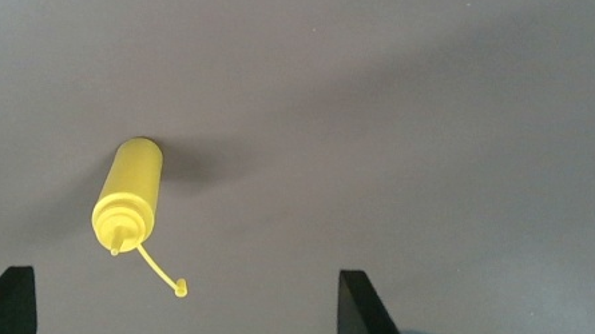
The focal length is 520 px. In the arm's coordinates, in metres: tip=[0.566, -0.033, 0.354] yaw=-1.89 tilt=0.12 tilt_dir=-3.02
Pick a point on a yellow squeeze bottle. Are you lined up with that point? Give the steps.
Yellow squeeze bottle: at (125, 210)
Where the gripper would land: (191, 73)
Error right in the picture ≈ -0.052 m
Error up in the picture ≈ -0.078 m
Picture right, in the arm's axes = (cos(yaw), sin(yaw)) = (cos(-1.89), sin(-1.89)) = (-0.314, -0.949)
Picture up, in the arm's axes = (-sin(yaw), cos(yaw)) = (0.949, -0.314)
Move = error right × picture right + error up × picture up = -0.052 × (-0.314, -0.949) + (-0.078) × (0.949, -0.314) = (-0.058, 0.074) m
Goal = tip + move = (0.566, -0.033) + (-0.058, 0.074) = (0.508, 0.041) m
Distance to move = √((-0.058)² + 0.074²) = 0.094 m
Lined up (within 0.02 m)? 0.094 ≥ 0.02, so no
